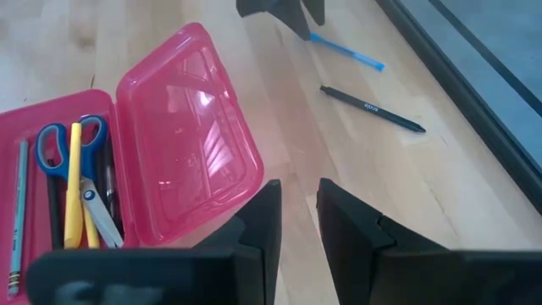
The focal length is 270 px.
[INFO] jaw tip to the scissors near [91, 199] distance: 26.5 cm
[INFO] jaw tip to the teal pencil near [23, 152] distance: 36.9 cm
[INFO] jaw tip to the black pen near [332, 92] distance: 29.2 cm
